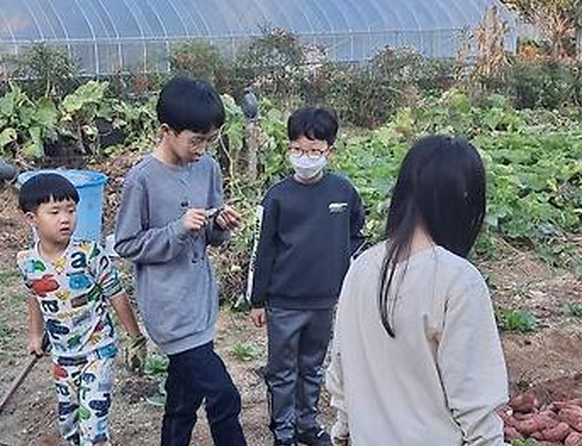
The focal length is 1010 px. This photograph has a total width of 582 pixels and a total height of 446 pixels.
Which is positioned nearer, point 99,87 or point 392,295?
point 392,295

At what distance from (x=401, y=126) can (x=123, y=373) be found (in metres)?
5.62

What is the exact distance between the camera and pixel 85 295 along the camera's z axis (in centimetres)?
368

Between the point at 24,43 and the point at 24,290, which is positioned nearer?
the point at 24,290

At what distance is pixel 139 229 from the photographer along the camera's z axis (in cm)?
361

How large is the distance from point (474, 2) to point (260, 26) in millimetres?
4969

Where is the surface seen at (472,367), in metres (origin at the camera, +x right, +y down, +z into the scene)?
(0.41, 0.33, 2.28)

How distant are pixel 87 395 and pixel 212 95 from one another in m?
1.19

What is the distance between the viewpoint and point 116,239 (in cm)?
364

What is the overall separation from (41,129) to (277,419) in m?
6.68

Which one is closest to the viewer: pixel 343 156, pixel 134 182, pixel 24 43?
pixel 134 182

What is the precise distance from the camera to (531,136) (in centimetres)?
1018

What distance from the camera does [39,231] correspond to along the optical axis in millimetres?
3656

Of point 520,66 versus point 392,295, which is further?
point 520,66

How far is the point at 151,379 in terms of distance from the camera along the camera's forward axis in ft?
17.5

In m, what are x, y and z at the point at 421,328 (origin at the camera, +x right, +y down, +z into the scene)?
(0.30, 0.24, 2.32)

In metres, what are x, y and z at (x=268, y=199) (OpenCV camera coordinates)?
(-0.09, -0.10, 4.11)

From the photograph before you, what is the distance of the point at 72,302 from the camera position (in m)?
3.66

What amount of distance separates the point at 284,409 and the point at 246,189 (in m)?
4.62

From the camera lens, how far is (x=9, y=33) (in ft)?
42.4

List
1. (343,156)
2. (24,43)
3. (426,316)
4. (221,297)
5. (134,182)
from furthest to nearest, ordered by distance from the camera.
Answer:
(24,43), (343,156), (221,297), (134,182), (426,316)

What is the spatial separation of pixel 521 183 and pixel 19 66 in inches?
232

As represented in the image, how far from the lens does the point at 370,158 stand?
9107 mm
